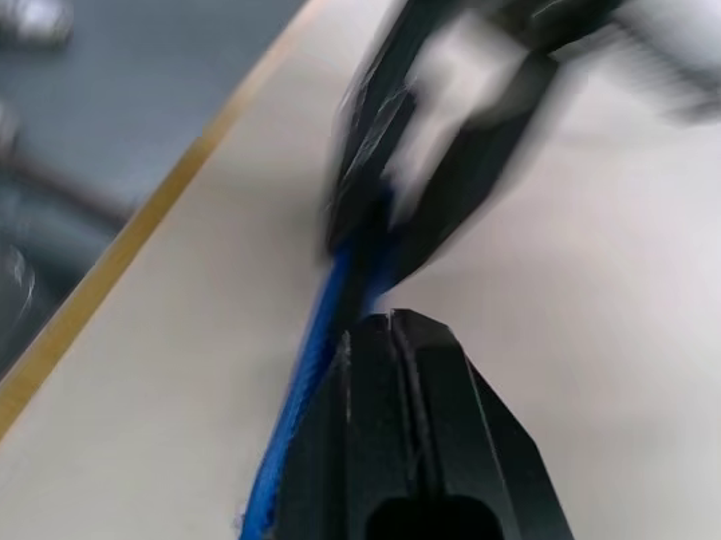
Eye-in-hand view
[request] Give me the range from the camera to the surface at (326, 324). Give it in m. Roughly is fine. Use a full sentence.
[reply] From the viewpoint of this photo, the surface at (326, 324) is 0.12 m away.
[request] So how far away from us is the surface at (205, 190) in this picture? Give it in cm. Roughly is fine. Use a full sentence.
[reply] The camera is separated from the surface at (205, 190) by 15 cm.
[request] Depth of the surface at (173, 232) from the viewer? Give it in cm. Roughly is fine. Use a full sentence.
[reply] From the lens, the surface at (173, 232) is about 14 cm away.
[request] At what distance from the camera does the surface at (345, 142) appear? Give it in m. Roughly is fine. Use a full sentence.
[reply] Measured from the camera, the surface at (345, 142) is 0.12 m away.
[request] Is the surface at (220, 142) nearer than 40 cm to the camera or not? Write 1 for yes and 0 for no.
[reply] 1
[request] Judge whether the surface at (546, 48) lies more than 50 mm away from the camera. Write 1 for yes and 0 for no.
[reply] 1
